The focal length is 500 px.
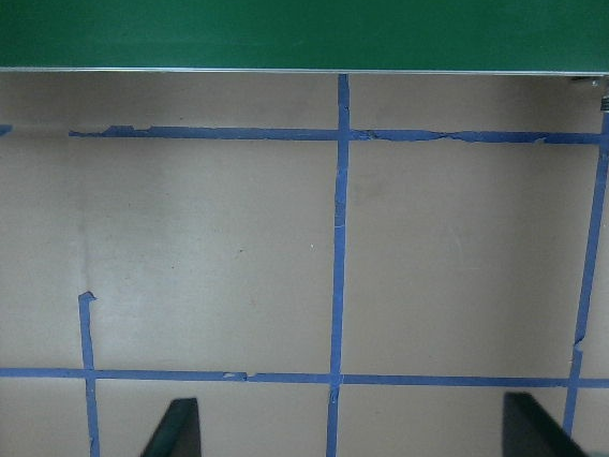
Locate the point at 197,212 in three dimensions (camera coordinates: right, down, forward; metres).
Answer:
(-0.101, -0.015, 0.469)

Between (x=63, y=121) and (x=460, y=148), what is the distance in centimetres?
36.3

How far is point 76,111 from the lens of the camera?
17.83 inches

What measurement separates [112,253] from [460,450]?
405 mm

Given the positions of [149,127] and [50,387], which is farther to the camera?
[50,387]

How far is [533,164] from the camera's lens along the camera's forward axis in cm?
45.3

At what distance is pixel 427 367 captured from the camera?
496 mm

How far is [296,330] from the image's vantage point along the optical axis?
0.491 m

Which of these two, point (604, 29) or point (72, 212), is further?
point (72, 212)

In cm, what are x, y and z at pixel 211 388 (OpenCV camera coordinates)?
(-9.4, 16.3, 50.6)

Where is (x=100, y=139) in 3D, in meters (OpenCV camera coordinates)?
(-0.187, -0.081, 0.458)

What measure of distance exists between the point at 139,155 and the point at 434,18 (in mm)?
280

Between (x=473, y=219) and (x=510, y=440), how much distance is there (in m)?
0.348

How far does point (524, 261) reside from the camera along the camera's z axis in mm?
471

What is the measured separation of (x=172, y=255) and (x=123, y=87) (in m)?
0.160

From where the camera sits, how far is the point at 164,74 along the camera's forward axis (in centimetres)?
44.5

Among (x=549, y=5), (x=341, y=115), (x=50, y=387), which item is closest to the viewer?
(x=549, y=5)

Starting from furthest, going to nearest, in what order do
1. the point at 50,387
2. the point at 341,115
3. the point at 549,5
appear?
1. the point at 50,387
2. the point at 341,115
3. the point at 549,5

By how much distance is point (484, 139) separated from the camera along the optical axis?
450 mm

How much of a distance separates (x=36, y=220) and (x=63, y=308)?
0.090m

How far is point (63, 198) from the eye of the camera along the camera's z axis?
47.0 centimetres

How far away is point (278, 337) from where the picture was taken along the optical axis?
0.493 meters

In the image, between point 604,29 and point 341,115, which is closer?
point 604,29
